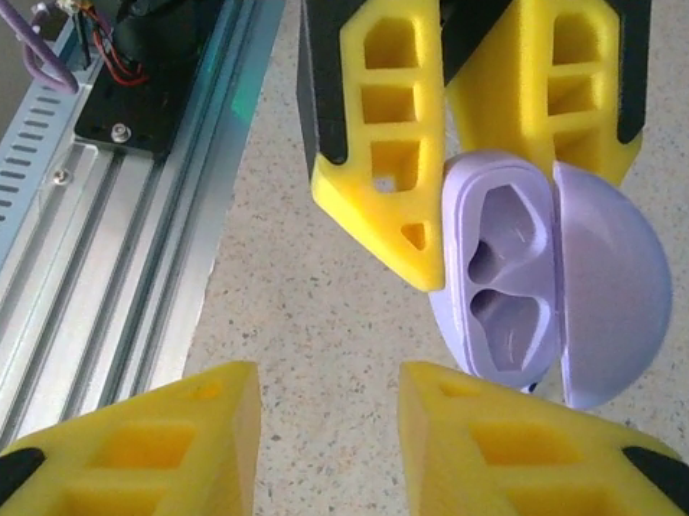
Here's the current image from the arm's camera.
How much do the fingers need to go left or right to get in line with the smooth pebble-shaped plastic charging case seen at x=559, y=276 in m? Positive means left.

-0.043

Give me the range from the camera to the smooth pebble-shaped plastic charging case seen at x=559, y=276. [m]

0.104

In the wrist-mounted camera's picture, how far above or below the tool's aim does the smooth pebble-shaped plastic charging case seen at x=559, y=276 appear in m? Use signs: + is down.

-0.010

